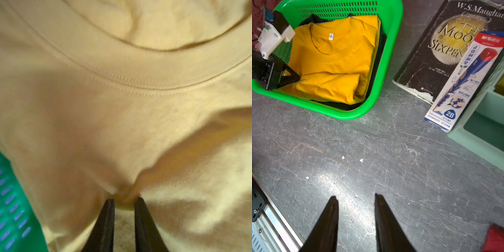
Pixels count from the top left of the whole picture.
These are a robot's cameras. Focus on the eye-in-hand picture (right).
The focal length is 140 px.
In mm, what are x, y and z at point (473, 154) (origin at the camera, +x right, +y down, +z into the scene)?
(175, 50, 301)

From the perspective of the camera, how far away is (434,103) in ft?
0.972

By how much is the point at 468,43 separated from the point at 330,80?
306 millimetres

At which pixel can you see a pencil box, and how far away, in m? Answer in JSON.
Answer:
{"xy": [465, 81], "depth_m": 0.291}

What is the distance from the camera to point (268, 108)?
427 millimetres

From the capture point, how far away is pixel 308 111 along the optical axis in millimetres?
392

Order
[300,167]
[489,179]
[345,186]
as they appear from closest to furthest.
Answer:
1. [489,179]
2. [345,186]
3. [300,167]

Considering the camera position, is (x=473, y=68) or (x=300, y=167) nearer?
(x=473, y=68)

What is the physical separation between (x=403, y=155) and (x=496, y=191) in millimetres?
160

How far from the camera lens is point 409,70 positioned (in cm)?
33.5

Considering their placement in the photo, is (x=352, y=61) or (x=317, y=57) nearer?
(x=352, y=61)

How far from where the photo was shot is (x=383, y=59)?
0.267m

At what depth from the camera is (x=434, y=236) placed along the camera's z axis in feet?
0.948

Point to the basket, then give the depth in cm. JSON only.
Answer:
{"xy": [392, 43], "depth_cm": 27.1}

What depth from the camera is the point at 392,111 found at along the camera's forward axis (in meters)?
0.345

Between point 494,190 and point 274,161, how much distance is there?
0.523m

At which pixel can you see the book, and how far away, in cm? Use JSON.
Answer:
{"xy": [438, 54], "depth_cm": 33.0}

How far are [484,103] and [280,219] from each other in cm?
52.2

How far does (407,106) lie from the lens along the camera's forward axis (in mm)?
341

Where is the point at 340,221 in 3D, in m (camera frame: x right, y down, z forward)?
(-0.089, 0.206, 0.321)
